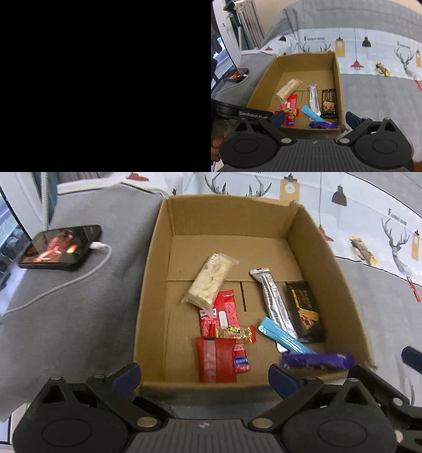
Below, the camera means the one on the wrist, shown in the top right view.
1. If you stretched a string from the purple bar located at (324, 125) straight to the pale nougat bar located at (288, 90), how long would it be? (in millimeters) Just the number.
211
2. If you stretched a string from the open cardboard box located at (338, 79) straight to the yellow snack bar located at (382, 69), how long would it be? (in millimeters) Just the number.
353
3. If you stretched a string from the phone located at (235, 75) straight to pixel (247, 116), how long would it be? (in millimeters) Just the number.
314
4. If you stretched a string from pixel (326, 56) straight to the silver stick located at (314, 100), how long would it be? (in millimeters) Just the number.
203
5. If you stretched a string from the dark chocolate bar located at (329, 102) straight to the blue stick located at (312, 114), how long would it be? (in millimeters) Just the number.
70
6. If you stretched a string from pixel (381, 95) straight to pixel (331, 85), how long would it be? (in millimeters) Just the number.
232
